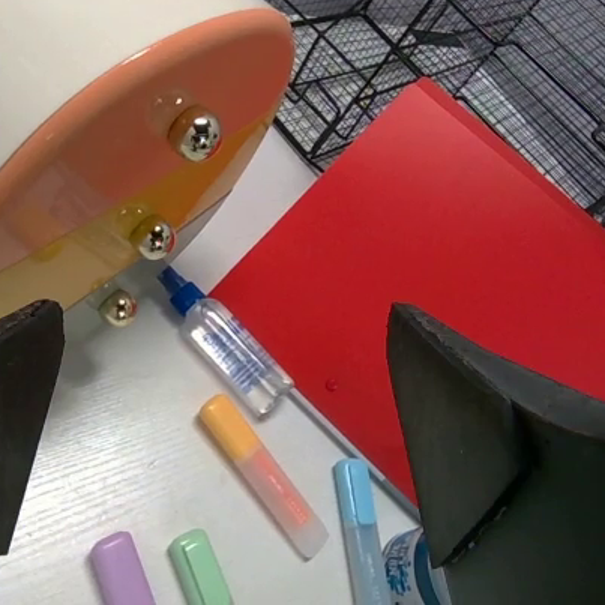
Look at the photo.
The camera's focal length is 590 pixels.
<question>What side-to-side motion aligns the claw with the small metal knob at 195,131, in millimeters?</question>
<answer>Best guess: 15 mm left.</answer>
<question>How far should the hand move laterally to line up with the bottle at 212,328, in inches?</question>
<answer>Estimate: 0.7 in left.</answer>
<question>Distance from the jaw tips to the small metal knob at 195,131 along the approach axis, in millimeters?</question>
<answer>111 mm or so.</answer>
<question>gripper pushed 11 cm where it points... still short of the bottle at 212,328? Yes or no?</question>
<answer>Yes.</answer>
